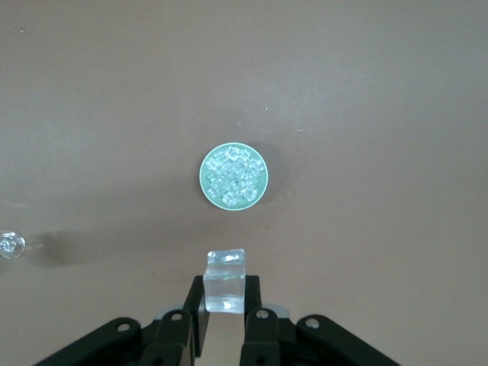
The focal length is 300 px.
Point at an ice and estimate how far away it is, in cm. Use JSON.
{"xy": [224, 276], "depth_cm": 14.7}
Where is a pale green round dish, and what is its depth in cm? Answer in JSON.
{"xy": [261, 181], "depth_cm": 58.1}
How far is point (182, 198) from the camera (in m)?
0.638
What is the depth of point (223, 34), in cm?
58.1
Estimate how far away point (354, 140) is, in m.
0.612
